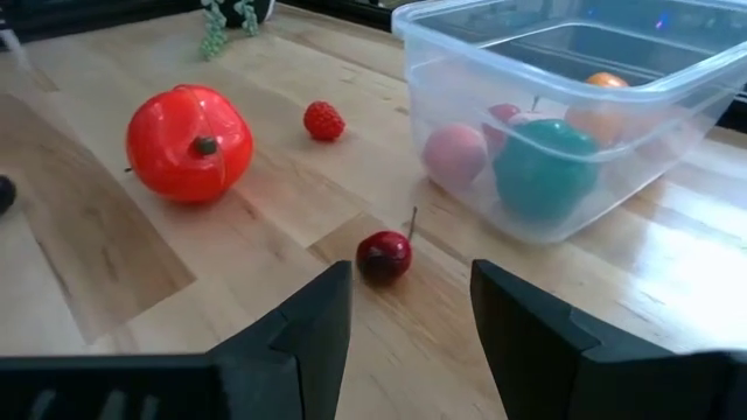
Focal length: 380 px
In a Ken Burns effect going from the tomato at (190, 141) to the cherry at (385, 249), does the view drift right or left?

Right.

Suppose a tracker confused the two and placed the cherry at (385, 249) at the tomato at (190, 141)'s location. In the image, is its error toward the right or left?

Left.

